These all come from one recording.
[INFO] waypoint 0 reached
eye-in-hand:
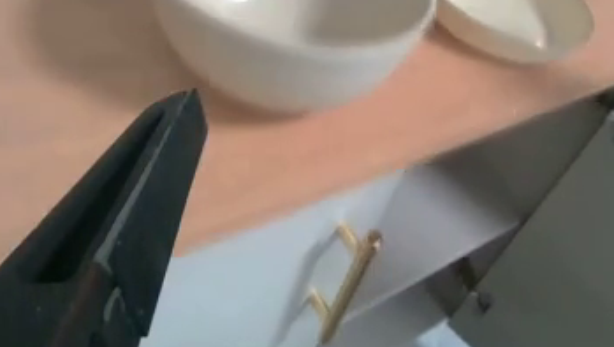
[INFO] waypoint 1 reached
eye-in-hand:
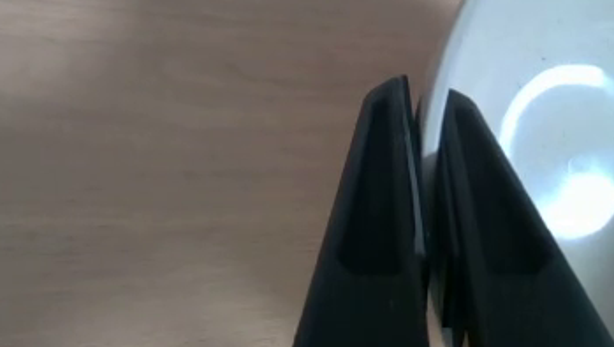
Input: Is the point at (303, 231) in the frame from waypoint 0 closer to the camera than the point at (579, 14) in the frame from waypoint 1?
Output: no
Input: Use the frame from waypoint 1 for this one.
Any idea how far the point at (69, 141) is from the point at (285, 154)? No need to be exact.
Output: 6 cm
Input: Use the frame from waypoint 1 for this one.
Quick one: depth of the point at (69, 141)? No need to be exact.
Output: 16 cm
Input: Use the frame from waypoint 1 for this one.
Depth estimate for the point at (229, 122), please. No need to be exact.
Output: 17 cm
